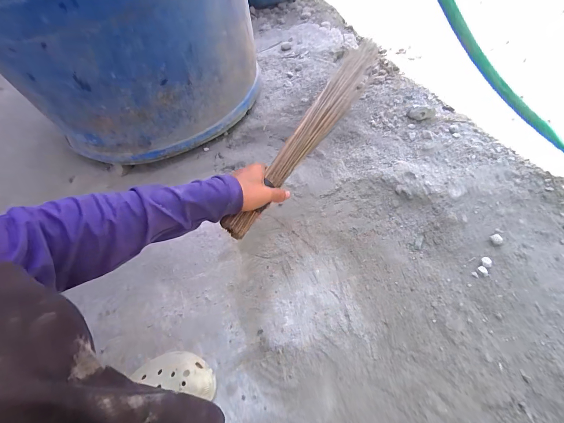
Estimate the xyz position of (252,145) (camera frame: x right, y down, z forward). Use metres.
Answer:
(-0.075, -0.167, 0.706)

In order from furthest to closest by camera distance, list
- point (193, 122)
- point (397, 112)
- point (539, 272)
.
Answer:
1. point (397, 112)
2. point (193, 122)
3. point (539, 272)

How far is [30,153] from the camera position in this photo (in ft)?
2.805

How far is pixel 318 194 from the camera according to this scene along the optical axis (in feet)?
1.980

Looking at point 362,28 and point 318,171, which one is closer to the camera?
point 318,171

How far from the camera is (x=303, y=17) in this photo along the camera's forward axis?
3.829ft

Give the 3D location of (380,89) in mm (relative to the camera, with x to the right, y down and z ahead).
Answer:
(291, -359, 825)

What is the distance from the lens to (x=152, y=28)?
1.493 ft

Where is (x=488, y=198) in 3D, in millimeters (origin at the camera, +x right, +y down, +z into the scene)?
(418, -26, 567)

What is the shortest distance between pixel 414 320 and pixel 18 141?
3.832ft

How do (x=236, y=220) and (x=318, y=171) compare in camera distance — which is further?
(x=318, y=171)

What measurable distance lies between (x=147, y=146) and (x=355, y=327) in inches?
22.10

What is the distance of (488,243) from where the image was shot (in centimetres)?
52.9

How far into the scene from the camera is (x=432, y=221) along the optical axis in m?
0.568

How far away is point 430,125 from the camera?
70.1 centimetres

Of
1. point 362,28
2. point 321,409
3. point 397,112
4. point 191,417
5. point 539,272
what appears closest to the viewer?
point 191,417

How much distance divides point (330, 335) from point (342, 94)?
0.407 m

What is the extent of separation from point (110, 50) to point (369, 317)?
2.010 feet

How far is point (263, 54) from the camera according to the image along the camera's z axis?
100.6 centimetres

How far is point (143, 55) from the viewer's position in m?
0.473

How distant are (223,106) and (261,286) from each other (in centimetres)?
40.9

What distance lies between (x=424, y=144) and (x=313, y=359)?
21.20 inches

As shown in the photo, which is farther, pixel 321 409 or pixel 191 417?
pixel 321 409
